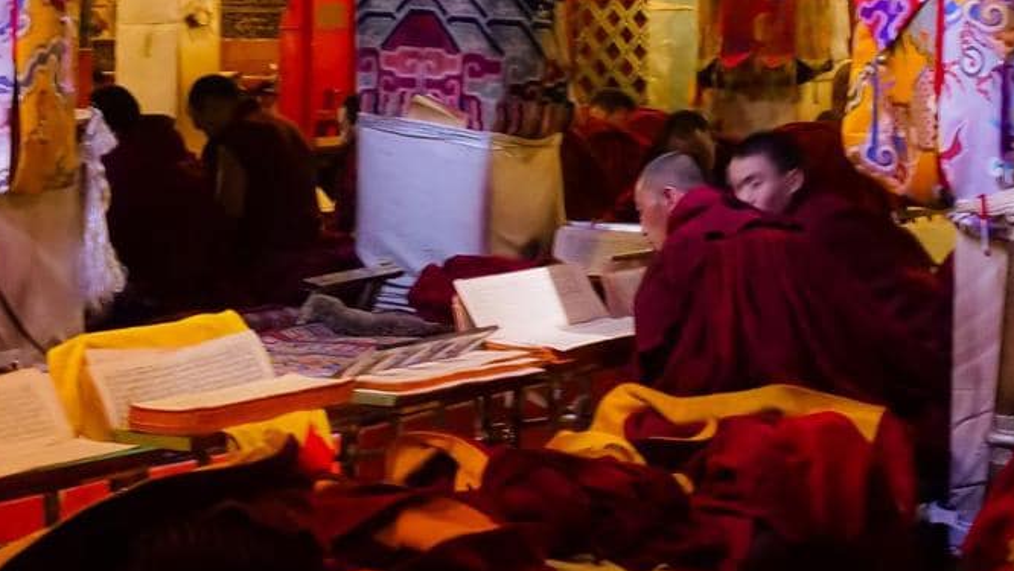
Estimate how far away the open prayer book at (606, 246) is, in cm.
875.8
